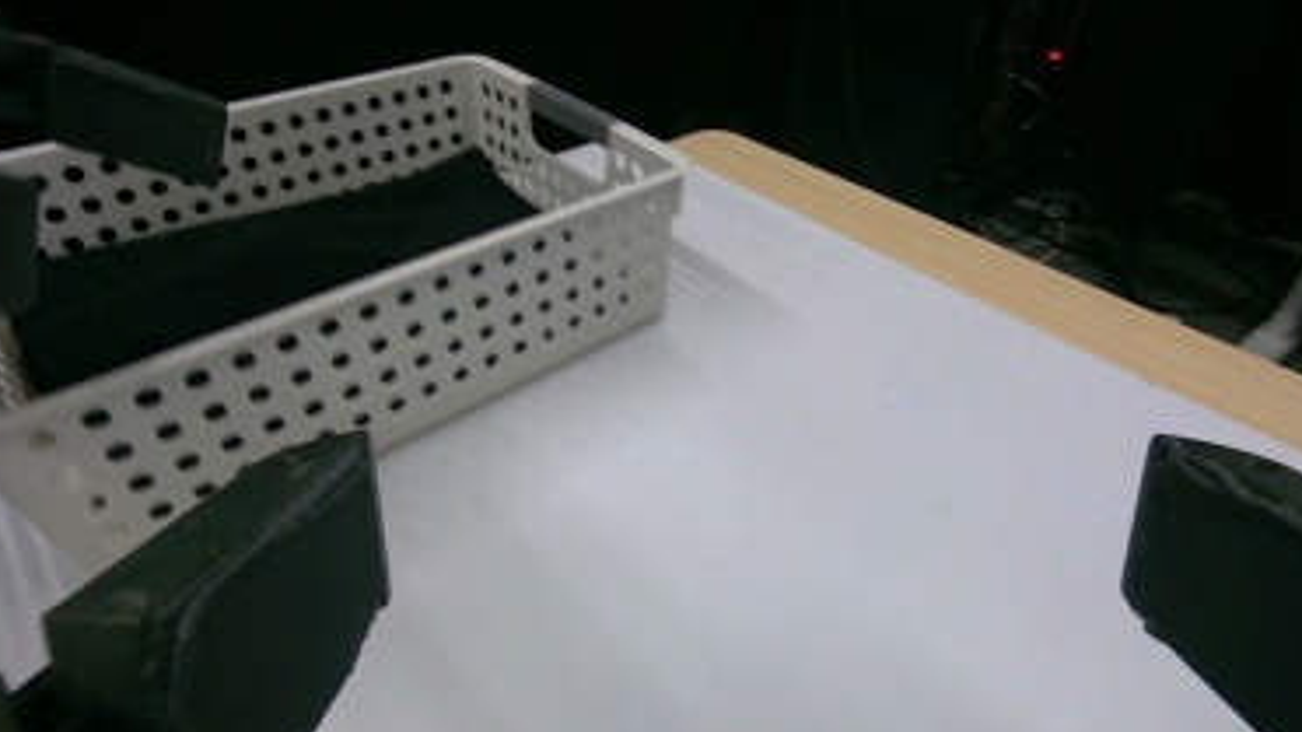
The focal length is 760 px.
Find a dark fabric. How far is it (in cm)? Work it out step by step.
Position in the image: (138, 295)
Endpoints: (18, 339), (488, 166)
Apparent size = sqrt((488 - 18)**2 + (339 - 166)**2) = 501 px
True size ~ 25.3 cm
Distance from the camera = focal length * true size / apparent size = 760 * 25.3 / 501 = 38.4 cm
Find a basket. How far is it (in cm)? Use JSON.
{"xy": [393, 348], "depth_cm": 29.4}
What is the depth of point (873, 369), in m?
0.371
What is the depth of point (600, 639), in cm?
25.9
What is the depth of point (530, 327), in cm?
33.6
